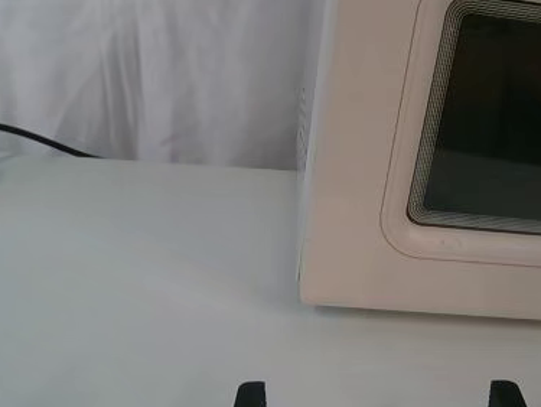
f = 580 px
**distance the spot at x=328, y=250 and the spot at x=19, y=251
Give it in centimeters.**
21.8

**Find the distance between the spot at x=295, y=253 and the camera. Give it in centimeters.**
42.9

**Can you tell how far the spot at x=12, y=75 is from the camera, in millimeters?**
587

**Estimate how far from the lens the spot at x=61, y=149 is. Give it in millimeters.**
582

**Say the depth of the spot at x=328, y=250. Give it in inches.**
12.7

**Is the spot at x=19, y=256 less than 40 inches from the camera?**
yes

